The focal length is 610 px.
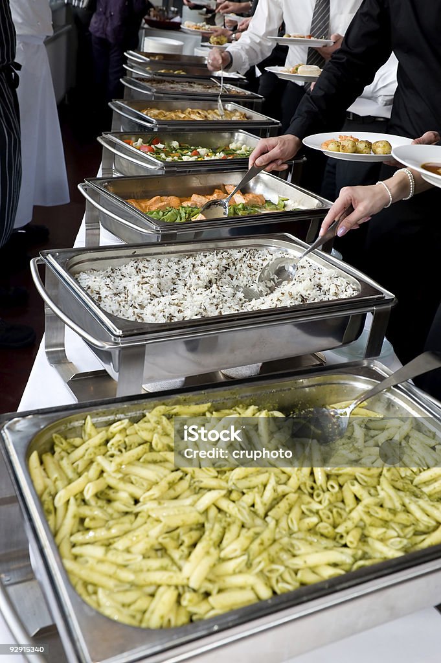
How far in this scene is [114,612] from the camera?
64 centimetres

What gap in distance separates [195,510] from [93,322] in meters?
0.42

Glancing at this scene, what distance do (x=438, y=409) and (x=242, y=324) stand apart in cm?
36

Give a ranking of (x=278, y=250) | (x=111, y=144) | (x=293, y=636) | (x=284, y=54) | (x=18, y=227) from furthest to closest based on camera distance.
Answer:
(x=284, y=54) > (x=18, y=227) > (x=111, y=144) > (x=278, y=250) > (x=293, y=636)

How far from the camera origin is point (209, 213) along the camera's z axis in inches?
71.8

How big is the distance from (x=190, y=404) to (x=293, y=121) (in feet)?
4.69

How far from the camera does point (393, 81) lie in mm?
2365

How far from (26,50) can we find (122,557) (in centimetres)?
320

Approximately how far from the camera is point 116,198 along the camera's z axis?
168 centimetres

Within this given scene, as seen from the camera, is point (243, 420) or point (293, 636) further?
point (243, 420)

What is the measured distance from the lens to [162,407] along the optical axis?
3.02ft

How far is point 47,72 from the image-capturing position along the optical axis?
3.39m

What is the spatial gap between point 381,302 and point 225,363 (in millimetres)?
371

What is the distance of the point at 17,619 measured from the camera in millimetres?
638

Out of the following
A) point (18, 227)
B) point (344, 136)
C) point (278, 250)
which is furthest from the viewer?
point (18, 227)

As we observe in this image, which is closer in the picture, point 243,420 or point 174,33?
point 243,420

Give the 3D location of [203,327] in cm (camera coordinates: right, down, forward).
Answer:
(-3, -1, 107)

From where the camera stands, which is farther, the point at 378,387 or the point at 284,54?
the point at 284,54

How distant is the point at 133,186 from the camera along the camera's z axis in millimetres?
1898

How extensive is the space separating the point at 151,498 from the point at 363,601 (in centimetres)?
29

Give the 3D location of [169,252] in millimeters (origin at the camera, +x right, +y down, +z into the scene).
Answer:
(-115, -178, 1373)

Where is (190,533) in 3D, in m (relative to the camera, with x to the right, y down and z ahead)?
(-0.04, 0.25, 0.76)

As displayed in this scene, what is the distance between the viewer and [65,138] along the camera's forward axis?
538cm
